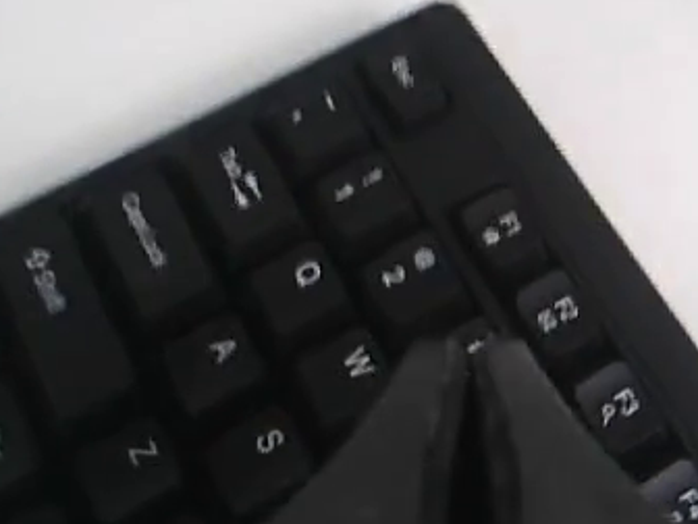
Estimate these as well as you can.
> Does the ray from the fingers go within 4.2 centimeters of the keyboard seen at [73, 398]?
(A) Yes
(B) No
(B)
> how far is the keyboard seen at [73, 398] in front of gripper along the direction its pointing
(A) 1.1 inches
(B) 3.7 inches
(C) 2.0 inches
(C)
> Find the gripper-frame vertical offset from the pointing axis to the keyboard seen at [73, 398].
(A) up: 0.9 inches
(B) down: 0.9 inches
(B)
